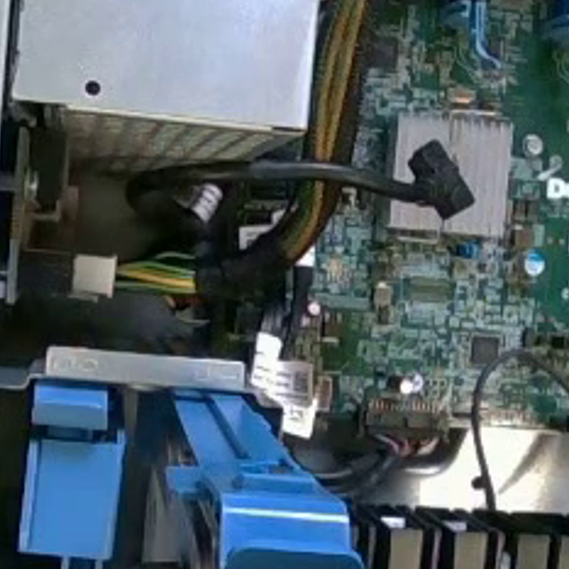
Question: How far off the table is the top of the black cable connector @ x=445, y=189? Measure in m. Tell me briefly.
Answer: Its top is 0.075 m up.

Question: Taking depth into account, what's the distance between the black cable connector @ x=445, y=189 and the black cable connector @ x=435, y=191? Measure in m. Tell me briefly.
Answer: 0.004 m or so.

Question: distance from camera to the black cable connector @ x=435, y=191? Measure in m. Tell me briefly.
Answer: I'd estimate 0.293 m.

